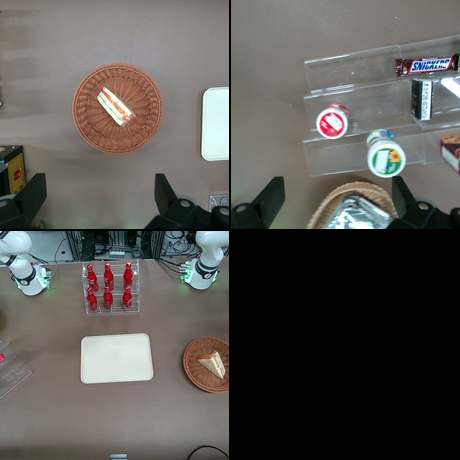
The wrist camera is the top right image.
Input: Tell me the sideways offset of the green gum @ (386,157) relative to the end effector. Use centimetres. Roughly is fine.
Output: 6 centimetres to the right.
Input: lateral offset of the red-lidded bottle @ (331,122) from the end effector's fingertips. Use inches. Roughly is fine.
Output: 1 inch to the left.
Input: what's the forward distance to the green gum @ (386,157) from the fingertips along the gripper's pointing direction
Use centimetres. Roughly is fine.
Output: 11 centimetres.
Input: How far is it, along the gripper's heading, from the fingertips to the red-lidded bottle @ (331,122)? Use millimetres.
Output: 171 millimetres.
